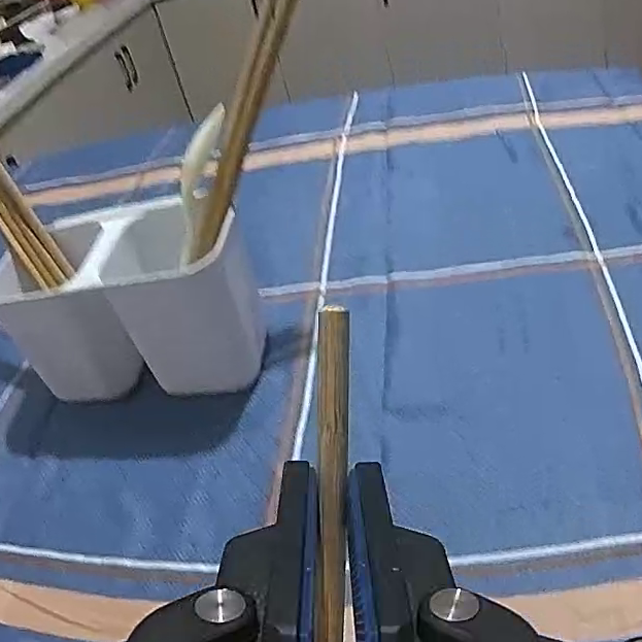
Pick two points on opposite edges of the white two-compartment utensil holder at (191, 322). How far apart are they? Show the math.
Real size ~ 11.6 cm
Opposite edges: (154, 201), (209, 393)
Size in pixels = sqrt((209 - 154)**2 + (393 - 201)**2) = 200 px
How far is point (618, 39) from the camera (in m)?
1.924
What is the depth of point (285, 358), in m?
0.376
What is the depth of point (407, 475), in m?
0.295
